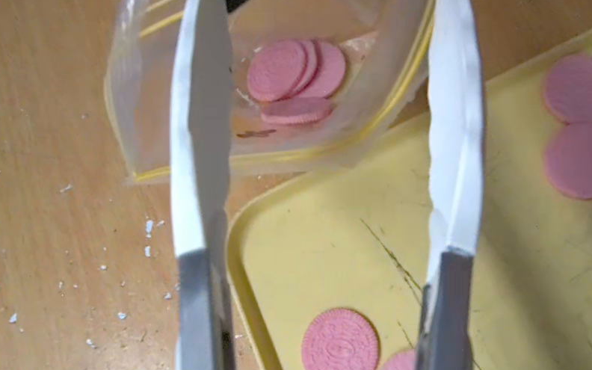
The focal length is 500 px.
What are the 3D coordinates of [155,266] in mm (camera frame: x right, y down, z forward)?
(-86, 48, 307)

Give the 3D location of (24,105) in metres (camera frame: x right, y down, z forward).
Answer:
(-0.192, -0.050, 0.373)

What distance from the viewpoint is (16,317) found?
309mm

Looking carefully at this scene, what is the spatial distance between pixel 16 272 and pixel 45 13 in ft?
0.62

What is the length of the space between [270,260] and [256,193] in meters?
0.04

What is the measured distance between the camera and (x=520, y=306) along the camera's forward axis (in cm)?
26.0

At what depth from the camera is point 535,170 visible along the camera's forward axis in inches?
11.39

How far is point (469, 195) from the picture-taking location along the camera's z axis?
95 mm

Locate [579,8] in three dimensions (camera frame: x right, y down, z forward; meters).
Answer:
(0.179, -0.101, 0.328)

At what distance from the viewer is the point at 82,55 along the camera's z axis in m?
0.38

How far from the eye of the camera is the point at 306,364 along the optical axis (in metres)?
0.27

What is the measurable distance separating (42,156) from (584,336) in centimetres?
35.0

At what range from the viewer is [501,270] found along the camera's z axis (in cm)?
26.9

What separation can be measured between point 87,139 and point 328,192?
0.561 ft

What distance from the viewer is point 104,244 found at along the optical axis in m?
0.32

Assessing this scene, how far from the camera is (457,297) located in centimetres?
8.8
